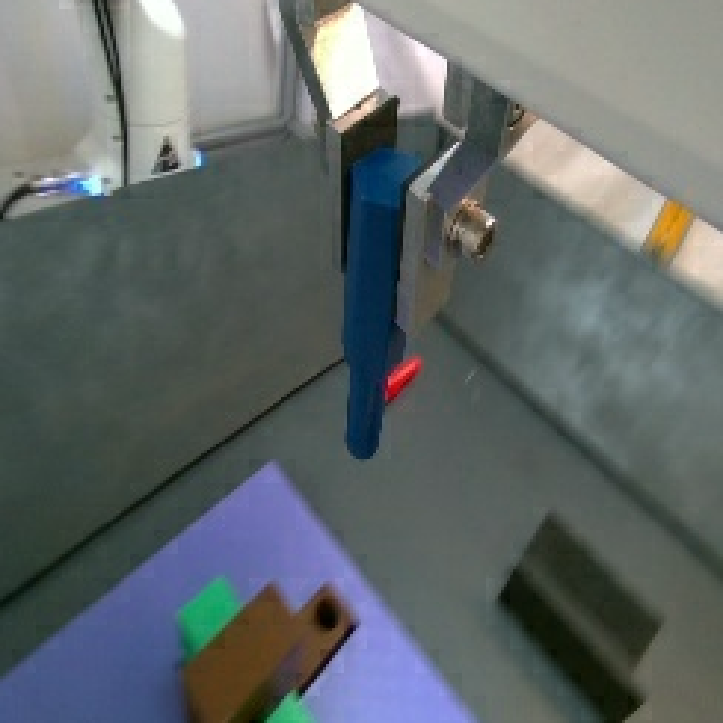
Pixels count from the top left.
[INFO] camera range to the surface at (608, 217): 65.5 centimeters
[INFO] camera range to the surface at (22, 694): 27.7 centimeters
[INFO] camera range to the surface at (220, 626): 27.1 centimeters
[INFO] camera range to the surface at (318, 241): 57.0 centimeters
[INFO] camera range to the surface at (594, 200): 66.6 centimeters
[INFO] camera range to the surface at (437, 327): 68.1 centimeters
